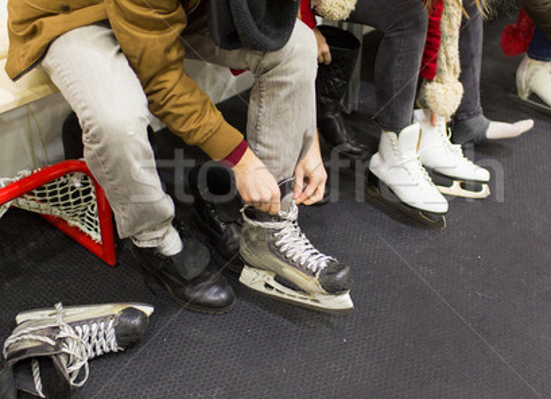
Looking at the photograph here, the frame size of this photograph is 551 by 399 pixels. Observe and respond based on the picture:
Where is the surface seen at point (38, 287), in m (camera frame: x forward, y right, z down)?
(1.25, -0.47, 0.18)

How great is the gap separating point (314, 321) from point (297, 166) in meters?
0.31

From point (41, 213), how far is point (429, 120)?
3.07 ft

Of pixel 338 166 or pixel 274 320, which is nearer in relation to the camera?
pixel 274 320

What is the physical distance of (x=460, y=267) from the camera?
4.26ft

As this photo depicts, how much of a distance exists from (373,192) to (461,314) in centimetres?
40

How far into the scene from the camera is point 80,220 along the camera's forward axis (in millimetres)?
1300

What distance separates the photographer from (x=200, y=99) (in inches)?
40.1

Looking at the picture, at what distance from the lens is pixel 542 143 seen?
5.45 ft

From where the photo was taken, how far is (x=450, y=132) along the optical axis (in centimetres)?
156

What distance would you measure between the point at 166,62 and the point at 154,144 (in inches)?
14.6

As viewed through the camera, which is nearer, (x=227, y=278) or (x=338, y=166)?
(x=227, y=278)

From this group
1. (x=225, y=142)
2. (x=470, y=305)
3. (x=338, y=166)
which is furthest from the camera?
(x=338, y=166)

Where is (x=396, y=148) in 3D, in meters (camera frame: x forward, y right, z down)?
(1.40, 0.29, -0.12)

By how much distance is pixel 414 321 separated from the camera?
3.89 ft

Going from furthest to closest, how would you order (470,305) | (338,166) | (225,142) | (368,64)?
(368,64) → (338,166) → (470,305) → (225,142)

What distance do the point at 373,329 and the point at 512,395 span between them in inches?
10.8

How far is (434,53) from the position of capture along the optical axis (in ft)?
4.46

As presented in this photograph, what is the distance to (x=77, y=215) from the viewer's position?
1.30 meters

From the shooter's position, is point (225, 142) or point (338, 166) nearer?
point (225, 142)

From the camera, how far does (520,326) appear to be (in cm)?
118

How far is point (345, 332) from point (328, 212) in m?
0.35

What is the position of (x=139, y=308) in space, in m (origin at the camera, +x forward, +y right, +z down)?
(1.15, -0.25, 0.20)
